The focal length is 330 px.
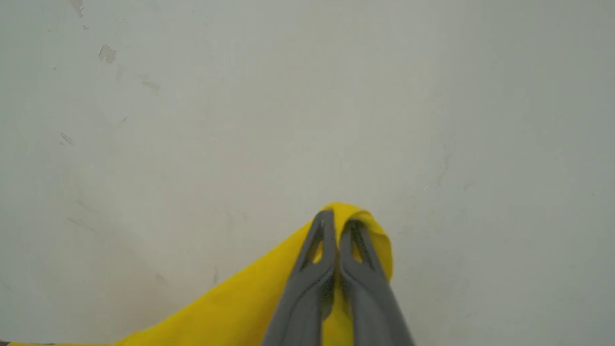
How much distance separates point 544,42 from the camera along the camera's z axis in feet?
0.98

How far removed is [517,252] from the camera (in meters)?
0.34

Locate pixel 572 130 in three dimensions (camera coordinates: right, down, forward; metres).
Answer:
(0.272, -0.044, 0.312)

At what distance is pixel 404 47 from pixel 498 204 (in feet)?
0.63

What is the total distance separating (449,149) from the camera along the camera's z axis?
1.076 feet

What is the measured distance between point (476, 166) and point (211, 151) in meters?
0.28

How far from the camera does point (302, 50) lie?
326 millimetres

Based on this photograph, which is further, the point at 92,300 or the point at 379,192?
the point at 92,300

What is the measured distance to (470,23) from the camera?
30.4 cm

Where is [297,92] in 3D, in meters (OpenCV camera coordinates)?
(-0.010, -0.080, 0.334)

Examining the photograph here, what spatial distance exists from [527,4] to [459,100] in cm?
11.0

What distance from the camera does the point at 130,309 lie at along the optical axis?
401mm

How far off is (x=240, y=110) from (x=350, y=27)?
0.443 ft

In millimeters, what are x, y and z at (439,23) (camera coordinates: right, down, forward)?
(127, -144, 307)

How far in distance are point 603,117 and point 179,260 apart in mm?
475

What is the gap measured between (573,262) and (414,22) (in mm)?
317

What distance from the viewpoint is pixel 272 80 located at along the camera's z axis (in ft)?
1.10

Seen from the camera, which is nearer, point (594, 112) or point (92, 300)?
point (594, 112)

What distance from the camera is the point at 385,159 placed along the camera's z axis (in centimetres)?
33.6

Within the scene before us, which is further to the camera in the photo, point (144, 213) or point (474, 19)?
point (144, 213)

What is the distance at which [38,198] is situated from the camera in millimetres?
375
